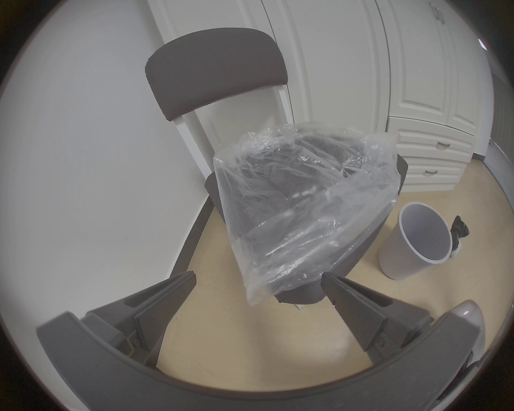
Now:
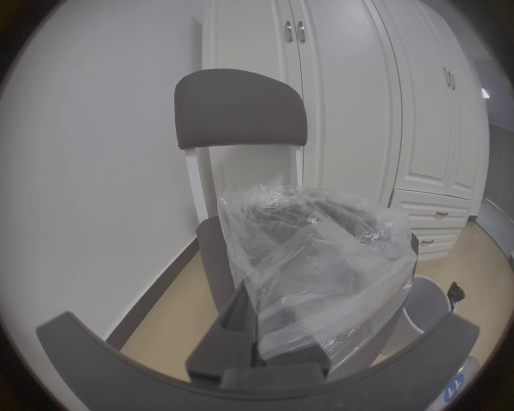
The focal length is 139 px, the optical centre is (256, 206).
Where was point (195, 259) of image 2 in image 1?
[213, 215]
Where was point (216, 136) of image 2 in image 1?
[197, 99]
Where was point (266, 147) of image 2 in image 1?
[249, 93]
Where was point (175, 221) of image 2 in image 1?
[185, 187]
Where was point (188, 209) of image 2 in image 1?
[193, 172]
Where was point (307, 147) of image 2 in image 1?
[290, 84]
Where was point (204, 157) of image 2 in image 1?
[192, 120]
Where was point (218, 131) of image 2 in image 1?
[198, 94]
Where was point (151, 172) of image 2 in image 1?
[149, 150]
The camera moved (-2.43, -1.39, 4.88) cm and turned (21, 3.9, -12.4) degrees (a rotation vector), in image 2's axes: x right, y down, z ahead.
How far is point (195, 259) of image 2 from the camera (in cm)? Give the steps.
In image 1: (213, 215)
Lens distortion: too large to triangulate
Depth by eye: about 77.4 cm
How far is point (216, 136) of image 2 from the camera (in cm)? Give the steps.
In image 1: (197, 99)
Lens distortion: too large to triangulate
Depth by eye: about 28.2 cm
